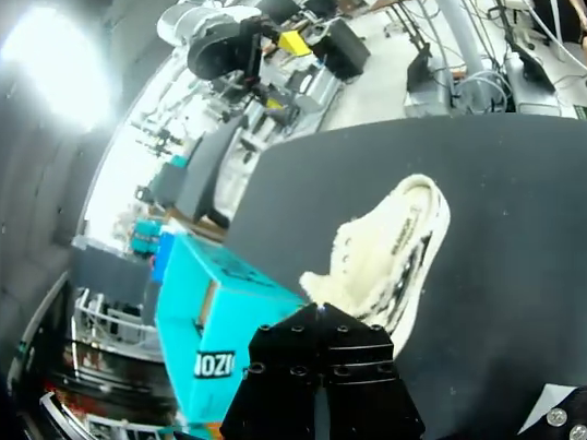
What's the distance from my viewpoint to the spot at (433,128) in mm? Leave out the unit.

306

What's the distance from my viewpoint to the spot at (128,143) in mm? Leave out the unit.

3631

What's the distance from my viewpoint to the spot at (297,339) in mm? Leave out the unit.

79

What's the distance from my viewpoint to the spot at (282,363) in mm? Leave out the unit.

71

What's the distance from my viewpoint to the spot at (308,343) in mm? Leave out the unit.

75

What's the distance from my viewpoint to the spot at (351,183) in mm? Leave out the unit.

398

